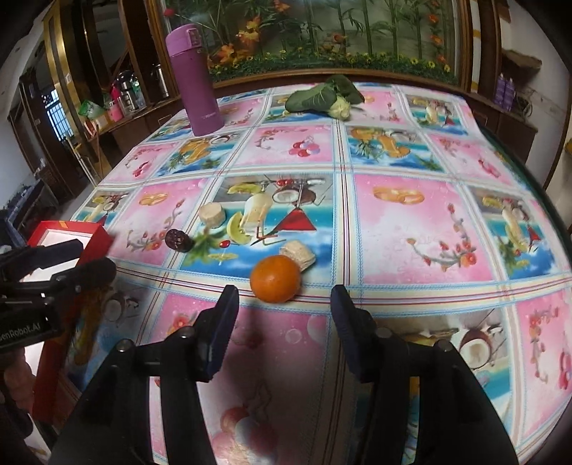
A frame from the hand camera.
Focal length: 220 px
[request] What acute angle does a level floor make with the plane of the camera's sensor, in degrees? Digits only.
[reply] 42
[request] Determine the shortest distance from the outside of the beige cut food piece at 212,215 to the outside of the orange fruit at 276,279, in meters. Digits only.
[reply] 0.077
